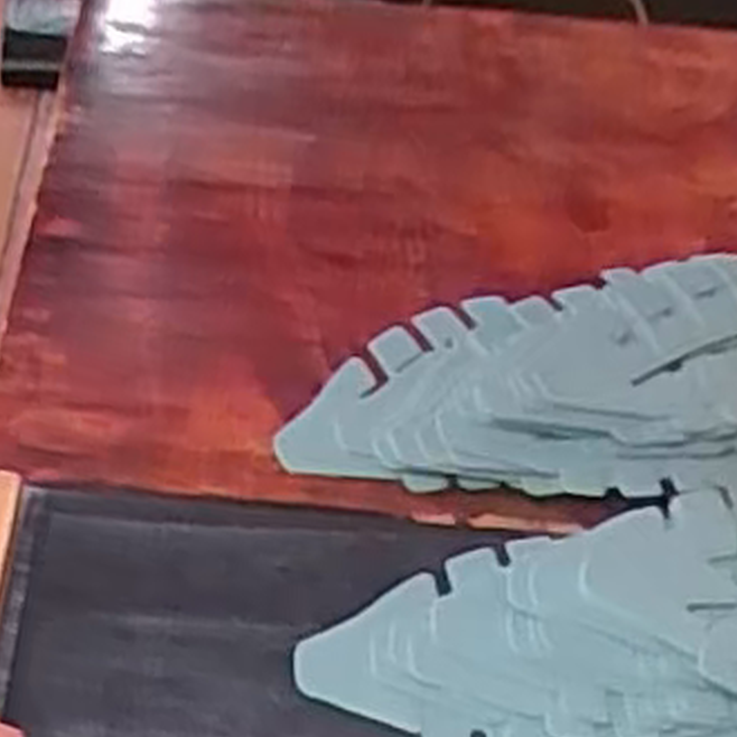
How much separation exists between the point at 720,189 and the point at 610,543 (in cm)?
28.1

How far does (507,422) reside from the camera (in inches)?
24.56

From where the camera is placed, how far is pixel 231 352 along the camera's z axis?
673mm

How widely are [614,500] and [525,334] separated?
11.2 cm

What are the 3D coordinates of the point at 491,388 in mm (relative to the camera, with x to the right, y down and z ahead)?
(58, 10, 647)

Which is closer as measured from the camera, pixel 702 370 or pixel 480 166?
pixel 702 370

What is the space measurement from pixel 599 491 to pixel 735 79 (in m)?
0.351

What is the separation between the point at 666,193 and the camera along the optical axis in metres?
0.780

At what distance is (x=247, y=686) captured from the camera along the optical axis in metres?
0.531

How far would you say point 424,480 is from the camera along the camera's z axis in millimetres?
624

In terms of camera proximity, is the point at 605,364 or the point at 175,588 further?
the point at 605,364

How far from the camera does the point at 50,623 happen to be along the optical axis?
537mm

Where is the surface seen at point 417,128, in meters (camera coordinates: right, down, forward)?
(0.026, -0.137, 0.797)

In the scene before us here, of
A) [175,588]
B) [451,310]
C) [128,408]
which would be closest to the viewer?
[175,588]

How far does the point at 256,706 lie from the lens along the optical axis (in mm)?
526

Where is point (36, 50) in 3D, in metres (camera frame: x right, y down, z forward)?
(-0.285, -0.271, 1.148)

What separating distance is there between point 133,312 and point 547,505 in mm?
240

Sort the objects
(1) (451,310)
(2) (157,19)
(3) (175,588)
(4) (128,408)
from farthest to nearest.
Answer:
(2) (157,19) > (1) (451,310) > (4) (128,408) > (3) (175,588)

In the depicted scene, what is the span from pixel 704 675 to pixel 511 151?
1.184ft

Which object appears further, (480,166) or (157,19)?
(157,19)

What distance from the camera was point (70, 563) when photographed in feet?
1.819

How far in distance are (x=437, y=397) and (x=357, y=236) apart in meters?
0.125

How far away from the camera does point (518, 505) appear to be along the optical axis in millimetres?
617
